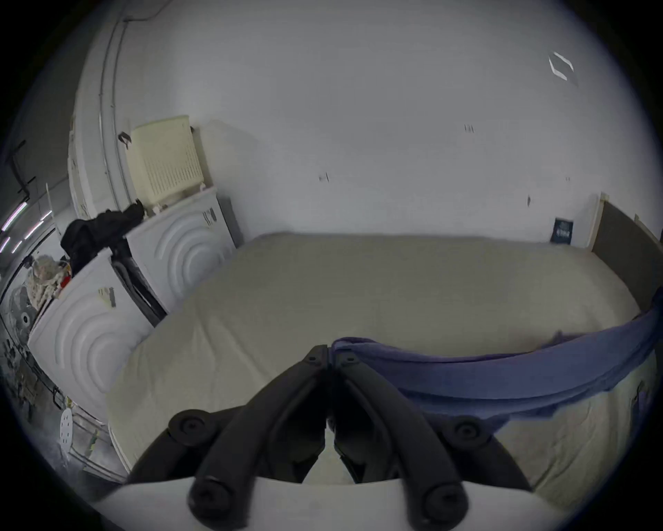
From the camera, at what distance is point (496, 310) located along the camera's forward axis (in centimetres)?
37.3

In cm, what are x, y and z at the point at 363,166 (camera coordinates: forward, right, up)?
(75.8, 13.4, 42.6)

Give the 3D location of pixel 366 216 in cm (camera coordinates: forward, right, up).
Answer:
(88.6, 16.0, 23.4)

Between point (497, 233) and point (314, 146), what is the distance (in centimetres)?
93.9

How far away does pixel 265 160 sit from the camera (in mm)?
862

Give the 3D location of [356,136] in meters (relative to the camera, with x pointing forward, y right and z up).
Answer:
(0.691, 0.103, 0.535)

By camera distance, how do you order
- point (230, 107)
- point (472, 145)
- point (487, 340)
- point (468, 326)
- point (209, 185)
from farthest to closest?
point (209, 185), point (230, 107), point (472, 145), point (468, 326), point (487, 340)

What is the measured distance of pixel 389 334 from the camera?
397 mm

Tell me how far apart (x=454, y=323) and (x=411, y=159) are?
64.2 centimetres

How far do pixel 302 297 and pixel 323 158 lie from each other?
2.016 ft

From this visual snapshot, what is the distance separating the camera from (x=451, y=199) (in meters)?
0.71

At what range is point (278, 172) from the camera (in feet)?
2.89

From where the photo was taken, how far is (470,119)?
494 millimetres

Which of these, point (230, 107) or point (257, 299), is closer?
point (257, 299)

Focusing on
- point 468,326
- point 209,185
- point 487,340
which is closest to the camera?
point 487,340

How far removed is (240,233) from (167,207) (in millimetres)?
518

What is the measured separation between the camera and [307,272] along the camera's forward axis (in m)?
0.65

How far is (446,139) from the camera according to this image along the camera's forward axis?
0.58 metres

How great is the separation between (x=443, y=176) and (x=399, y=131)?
0.26m

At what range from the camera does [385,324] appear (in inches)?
16.62

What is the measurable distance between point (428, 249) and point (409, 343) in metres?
0.43

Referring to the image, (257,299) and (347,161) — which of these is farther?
(347,161)

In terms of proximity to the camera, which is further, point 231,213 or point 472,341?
point 231,213
